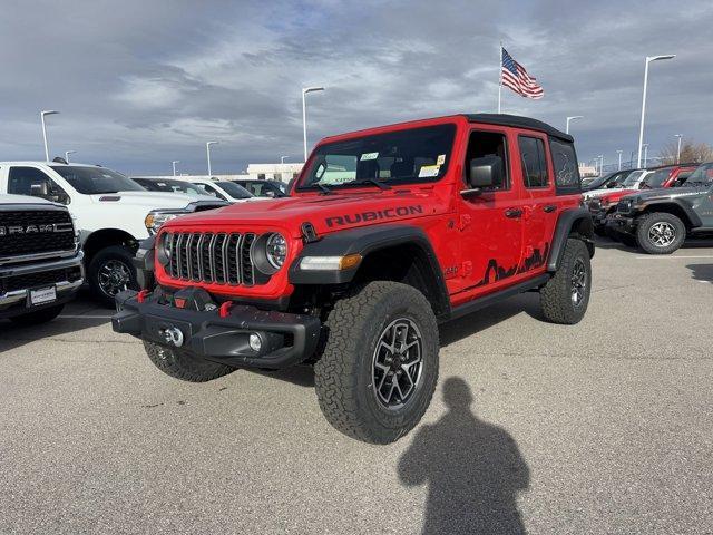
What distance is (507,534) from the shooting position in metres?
2.09

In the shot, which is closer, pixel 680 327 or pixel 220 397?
pixel 220 397

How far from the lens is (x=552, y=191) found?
4.81 metres

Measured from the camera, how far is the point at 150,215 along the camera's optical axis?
615 cm

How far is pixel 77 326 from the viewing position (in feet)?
18.6

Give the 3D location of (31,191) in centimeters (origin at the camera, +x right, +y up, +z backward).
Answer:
(-410, 96, -634)

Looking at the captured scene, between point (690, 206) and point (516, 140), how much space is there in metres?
7.34

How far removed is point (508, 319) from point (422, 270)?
2.52 m

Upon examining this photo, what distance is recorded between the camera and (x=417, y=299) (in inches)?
116

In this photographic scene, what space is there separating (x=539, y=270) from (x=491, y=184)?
5.29ft

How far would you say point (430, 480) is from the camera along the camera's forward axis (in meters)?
2.49

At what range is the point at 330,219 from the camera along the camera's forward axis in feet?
9.13

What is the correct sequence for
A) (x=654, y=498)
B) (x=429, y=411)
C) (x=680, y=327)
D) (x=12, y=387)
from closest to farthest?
(x=654, y=498)
(x=429, y=411)
(x=12, y=387)
(x=680, y=327)

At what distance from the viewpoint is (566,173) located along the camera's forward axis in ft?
17.2

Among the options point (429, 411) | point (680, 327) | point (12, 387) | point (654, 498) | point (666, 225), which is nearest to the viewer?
point (654, 498)

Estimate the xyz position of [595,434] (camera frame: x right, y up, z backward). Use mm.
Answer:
(1365, -952, -2867)

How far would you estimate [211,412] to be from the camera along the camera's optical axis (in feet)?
10.8

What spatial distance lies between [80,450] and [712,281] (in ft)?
26.0

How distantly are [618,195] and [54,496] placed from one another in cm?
1293

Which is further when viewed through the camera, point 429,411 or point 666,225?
point 666,225

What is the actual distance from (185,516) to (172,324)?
97 centimetres

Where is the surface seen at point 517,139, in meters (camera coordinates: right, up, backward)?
(1.38, 1.10, -4.31)

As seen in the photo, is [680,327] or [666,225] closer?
[680,327]
